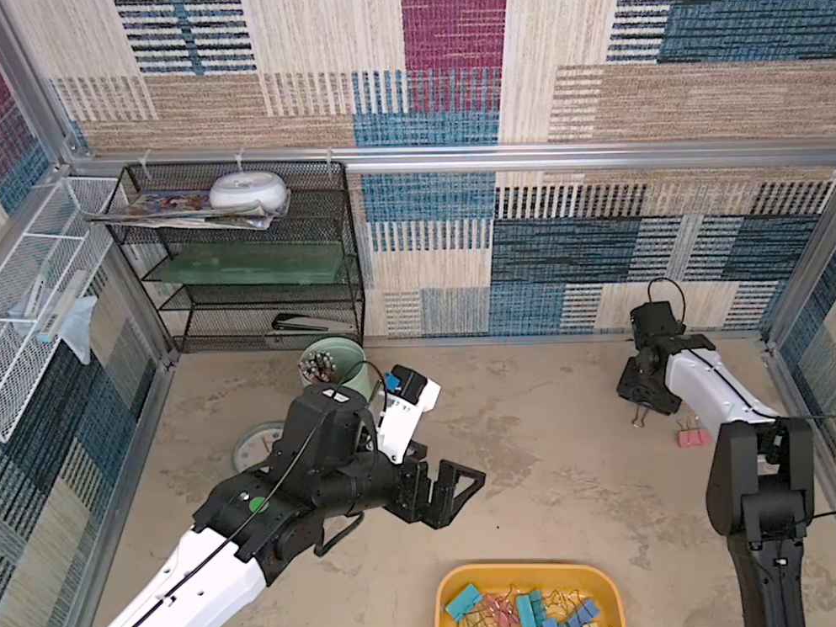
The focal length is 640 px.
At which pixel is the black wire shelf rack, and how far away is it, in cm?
(233, 257), 100.2 cm
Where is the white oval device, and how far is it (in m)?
(241, 191), 0.905 m
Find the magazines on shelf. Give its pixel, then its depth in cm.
(146, 207), 92.7 cm
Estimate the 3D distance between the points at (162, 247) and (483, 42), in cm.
61.2
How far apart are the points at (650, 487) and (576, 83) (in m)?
0.616
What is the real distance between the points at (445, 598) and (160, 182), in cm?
73.9
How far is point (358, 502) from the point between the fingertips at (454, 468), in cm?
15.1
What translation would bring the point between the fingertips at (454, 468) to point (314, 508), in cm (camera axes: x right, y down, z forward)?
-12.0, 1.5, -18.1
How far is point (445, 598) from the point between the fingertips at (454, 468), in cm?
24.4
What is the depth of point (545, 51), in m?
0.855
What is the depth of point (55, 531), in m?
0.917
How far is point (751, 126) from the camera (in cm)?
94.7
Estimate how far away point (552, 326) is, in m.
1.266
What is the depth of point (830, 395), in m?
1.104
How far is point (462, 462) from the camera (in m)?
1.054
